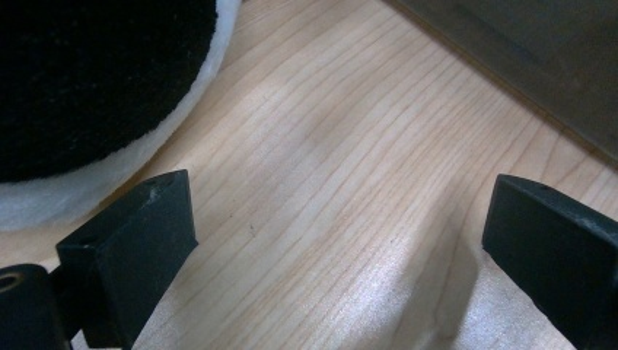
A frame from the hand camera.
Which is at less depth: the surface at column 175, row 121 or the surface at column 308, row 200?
Of the surface at column 175, row 121 and the surface at column 308, row 200, the shallower in depth is the surface at column 175, row 121.
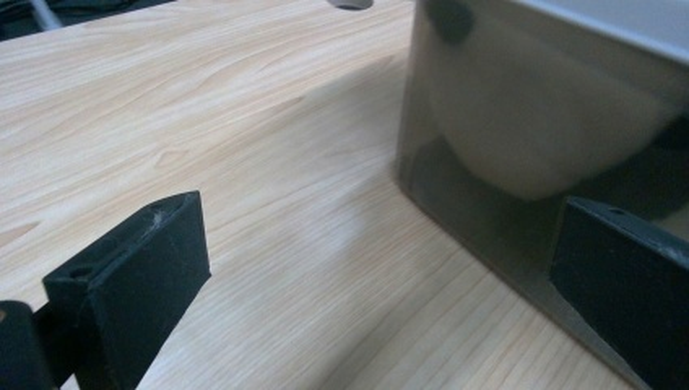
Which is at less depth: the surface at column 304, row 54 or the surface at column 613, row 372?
Of the surface at column 304, row 54 and the surface at column 613, row 372, the shallower in depth is the surface at column 613, row 372.
